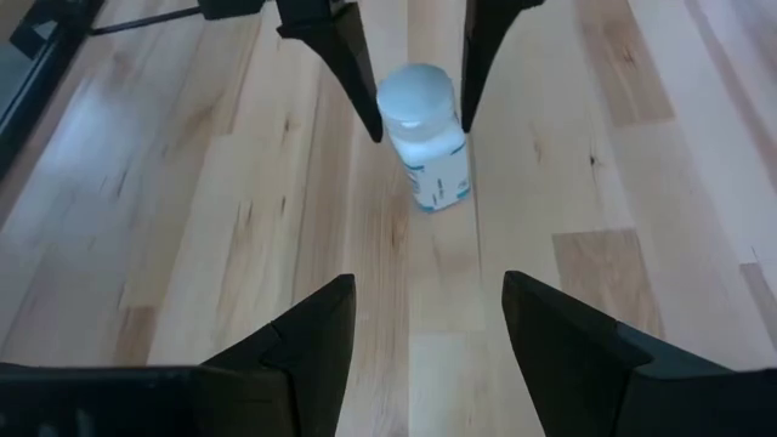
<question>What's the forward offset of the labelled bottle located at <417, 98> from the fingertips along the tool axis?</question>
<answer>0.110 m</answer>
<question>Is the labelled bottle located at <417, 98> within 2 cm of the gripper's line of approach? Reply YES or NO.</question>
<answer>NO</answer>
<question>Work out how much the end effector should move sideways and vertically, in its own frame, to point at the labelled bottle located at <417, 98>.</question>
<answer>0.002 m right and 0.046 m up</answer>
